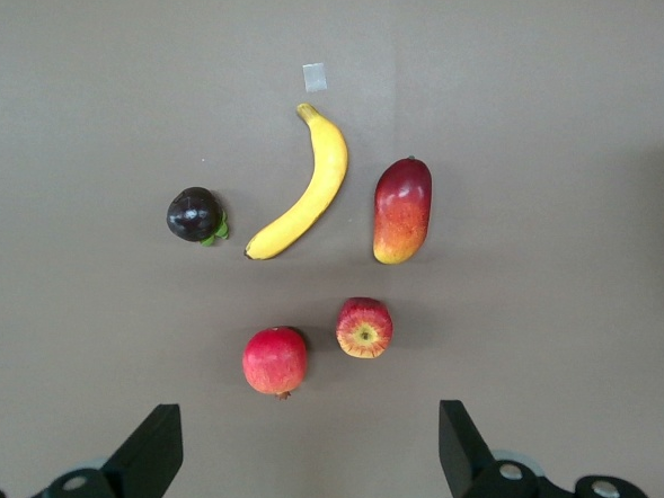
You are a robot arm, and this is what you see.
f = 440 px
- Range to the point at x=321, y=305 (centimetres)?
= 55.3
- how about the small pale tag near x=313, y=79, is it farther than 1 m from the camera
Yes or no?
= no
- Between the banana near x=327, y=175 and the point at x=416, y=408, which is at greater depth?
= point at x=416, y=408
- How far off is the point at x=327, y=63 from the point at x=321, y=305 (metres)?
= 0.288
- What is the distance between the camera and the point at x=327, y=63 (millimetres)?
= 493
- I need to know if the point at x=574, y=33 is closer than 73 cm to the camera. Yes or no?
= yes
